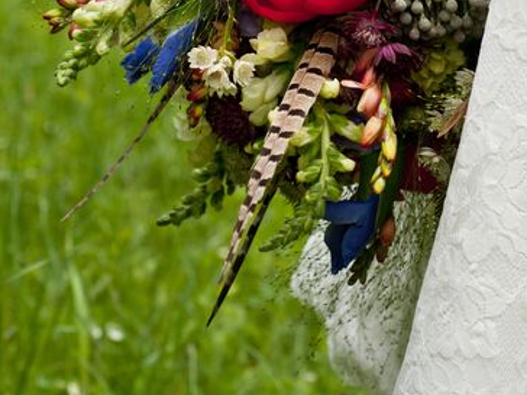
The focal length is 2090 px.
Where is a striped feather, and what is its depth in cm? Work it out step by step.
Position in the image: (277, 148)
Edges: (213, 313), (329, 29)
Apparent size = sqrt((329 - 213)**2 + (313 - 29)**2) = 307 px
Actual size ~ 16.5 cm
Depth = focal length * actual size / apparent size = 2090 * 16.5 / 307 = 112.3 cm
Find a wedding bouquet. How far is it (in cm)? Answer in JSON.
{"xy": [300, 7], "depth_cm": 116.1}
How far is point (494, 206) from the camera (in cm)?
110.5
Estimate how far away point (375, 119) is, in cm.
113.7
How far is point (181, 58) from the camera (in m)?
1.198
